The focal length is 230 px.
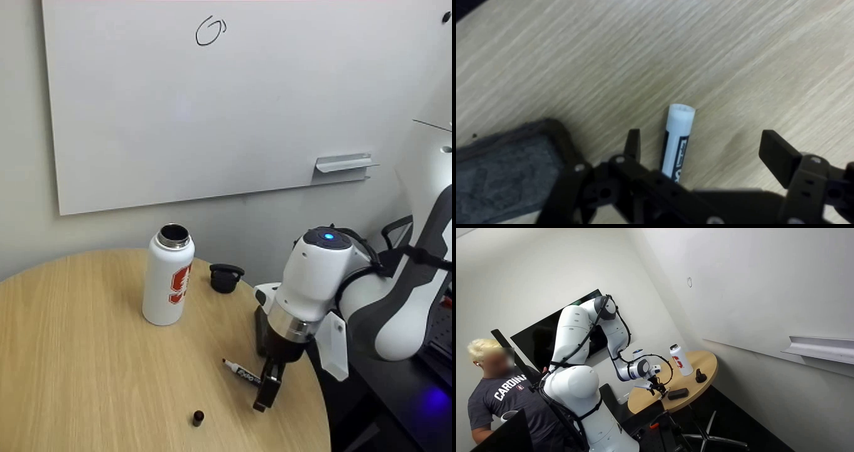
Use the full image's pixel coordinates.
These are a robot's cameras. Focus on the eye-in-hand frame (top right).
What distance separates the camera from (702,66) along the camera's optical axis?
0.162m

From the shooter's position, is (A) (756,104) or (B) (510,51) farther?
(A) (756,104)

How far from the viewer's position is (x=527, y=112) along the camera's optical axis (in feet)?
0.497

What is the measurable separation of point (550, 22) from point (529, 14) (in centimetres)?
1.2

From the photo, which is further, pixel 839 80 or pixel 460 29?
pixel 839 80

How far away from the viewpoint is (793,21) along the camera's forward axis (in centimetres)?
16.3

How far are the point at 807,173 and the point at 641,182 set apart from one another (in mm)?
71

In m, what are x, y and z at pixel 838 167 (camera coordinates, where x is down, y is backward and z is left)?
(0.051, -0.214, -0.171)

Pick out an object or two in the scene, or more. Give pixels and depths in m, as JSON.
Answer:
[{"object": "bench", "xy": [766, 62], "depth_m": 0.169}, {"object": "dark block", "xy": [509, 174], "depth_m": 0.133}, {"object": "marker", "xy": [680, 122], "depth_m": 0.156}]

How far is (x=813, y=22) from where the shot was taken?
16.6 cm

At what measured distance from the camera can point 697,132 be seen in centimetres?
17.8

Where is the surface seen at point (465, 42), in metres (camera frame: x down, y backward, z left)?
(-0.041, -0.133, 0.111)

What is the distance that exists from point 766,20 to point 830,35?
0.055 metres

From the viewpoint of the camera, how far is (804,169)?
10.3 cm

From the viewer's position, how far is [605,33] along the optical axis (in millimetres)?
144

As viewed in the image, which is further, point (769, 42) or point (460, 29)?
point (769, 42)

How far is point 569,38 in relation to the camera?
0.465 ft
